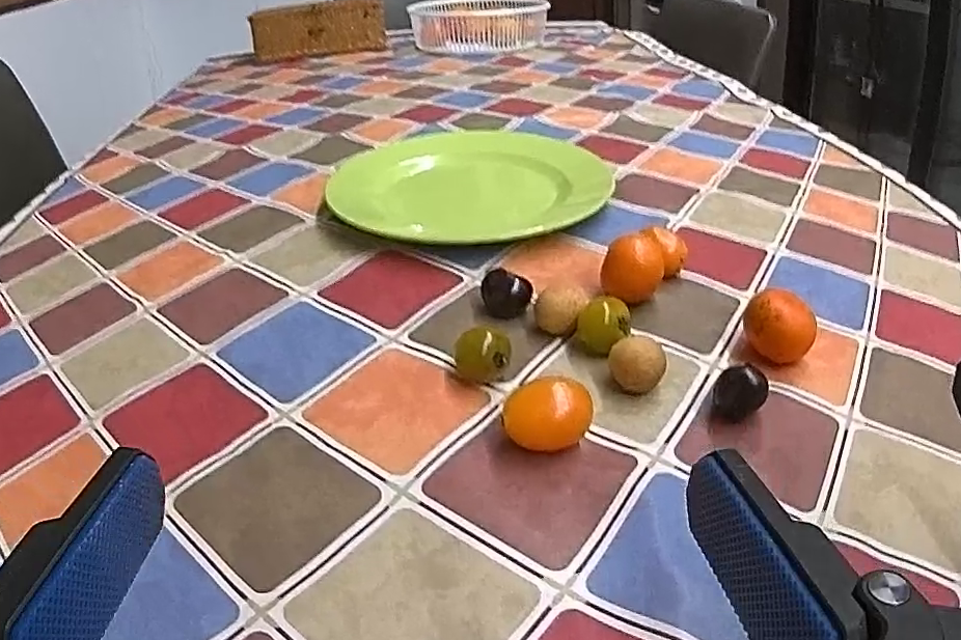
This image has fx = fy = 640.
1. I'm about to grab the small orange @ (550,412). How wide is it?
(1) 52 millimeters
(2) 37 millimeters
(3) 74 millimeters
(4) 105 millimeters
2
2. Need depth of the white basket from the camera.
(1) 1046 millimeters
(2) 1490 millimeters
1
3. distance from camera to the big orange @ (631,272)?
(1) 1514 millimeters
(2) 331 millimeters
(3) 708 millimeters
2
